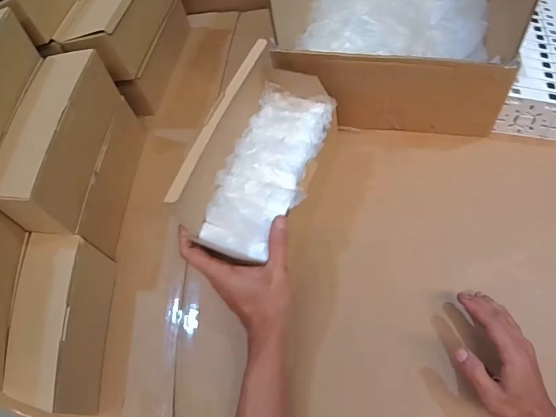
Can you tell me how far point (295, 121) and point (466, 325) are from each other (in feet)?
1.039

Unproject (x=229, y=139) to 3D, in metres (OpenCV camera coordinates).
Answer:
(-0.054, -0.074, 0.442)

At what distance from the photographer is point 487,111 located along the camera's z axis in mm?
489

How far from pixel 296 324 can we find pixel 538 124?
43.8 centimetres

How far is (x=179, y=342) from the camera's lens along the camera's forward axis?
47.8 cm

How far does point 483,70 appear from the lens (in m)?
0.416

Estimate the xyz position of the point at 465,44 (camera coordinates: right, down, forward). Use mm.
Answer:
(281, -254, 545)

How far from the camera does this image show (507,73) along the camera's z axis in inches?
16.45

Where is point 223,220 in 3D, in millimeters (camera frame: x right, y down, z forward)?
(-58, 13, 433)

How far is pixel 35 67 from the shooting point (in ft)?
1.496

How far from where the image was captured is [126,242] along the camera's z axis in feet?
1.791

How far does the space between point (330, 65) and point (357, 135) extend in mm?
128

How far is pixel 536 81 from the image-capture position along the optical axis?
46.5 cm

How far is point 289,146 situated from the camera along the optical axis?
1.497 feet

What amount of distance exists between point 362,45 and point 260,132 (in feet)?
0.660

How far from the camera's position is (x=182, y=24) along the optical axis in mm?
680

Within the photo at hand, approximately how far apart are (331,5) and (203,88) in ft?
0.806
